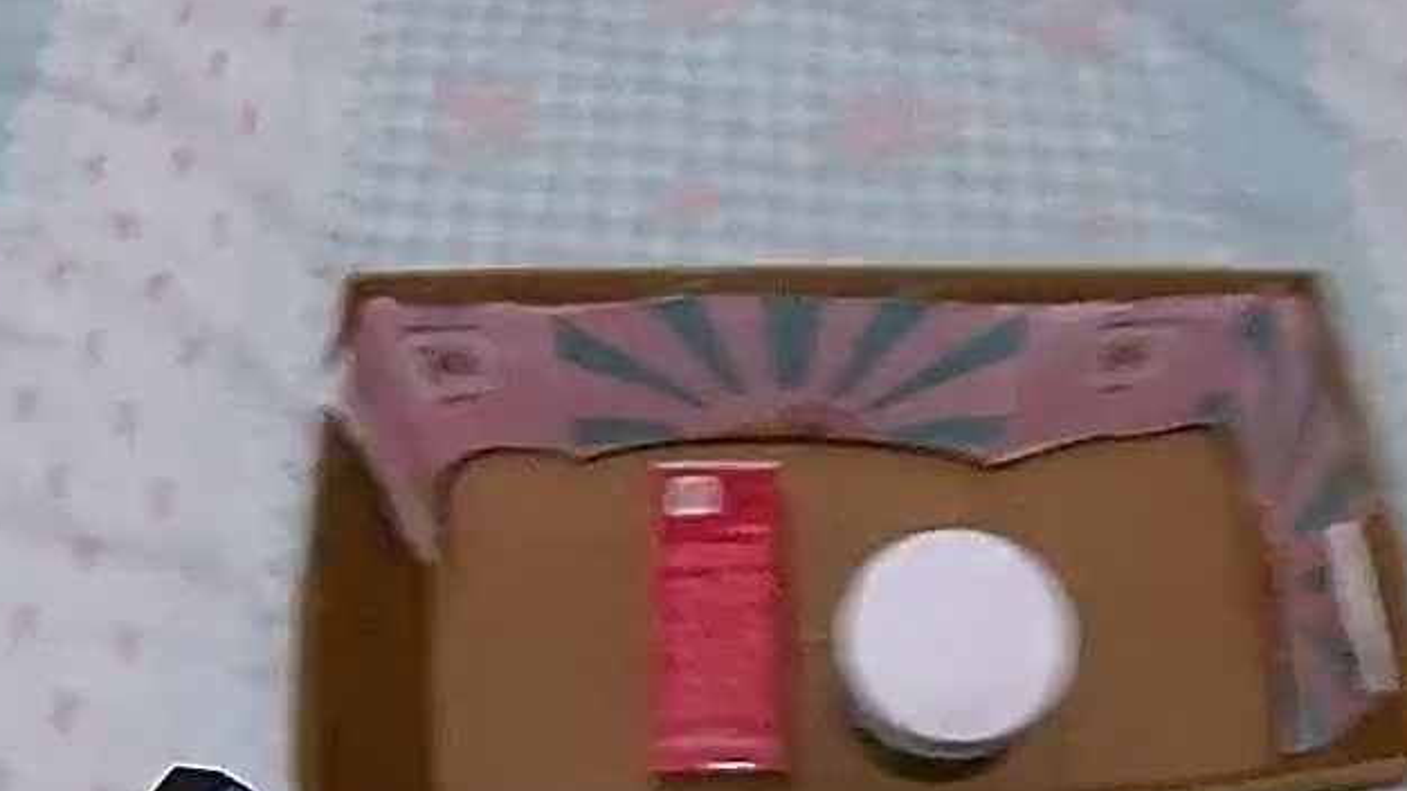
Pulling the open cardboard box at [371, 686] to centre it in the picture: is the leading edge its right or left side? right
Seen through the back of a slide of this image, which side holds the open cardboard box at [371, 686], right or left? right
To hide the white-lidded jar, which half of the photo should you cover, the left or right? right
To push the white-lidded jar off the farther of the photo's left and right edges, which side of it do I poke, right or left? right
